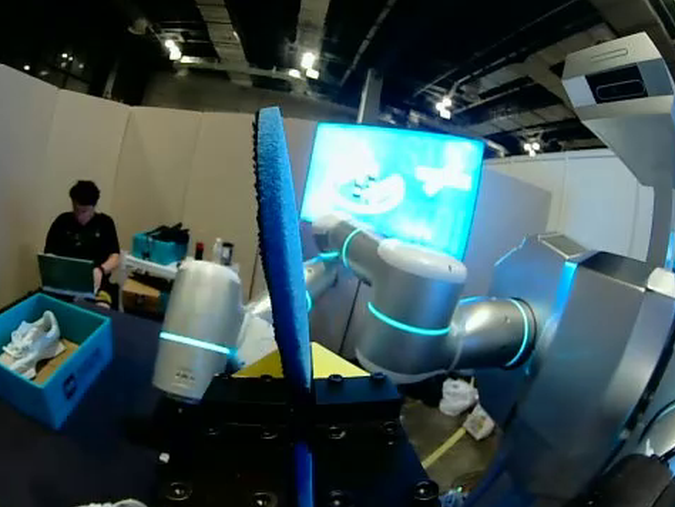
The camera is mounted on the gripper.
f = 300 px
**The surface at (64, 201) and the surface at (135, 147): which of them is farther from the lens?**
Looks like the surface at (135, 147).

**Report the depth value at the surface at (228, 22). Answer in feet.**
The surface at (228, 22) sits about 12.0 feet away.

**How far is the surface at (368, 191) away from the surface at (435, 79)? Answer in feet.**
Around 14.2 feet, point to point.

